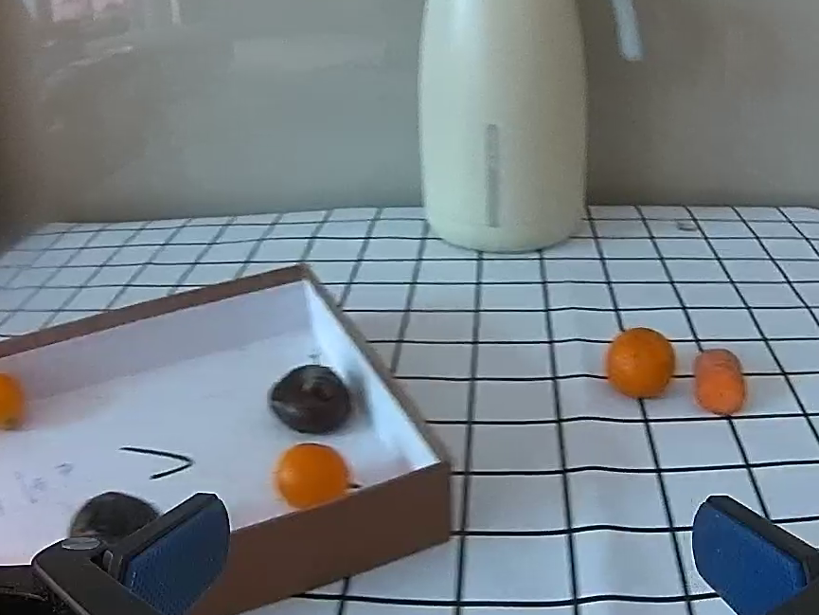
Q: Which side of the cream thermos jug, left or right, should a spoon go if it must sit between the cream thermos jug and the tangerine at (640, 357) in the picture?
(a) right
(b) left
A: a
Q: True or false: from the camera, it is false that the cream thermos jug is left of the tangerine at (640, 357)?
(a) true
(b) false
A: b
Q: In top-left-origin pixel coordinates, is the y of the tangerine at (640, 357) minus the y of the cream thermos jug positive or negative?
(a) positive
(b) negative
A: a
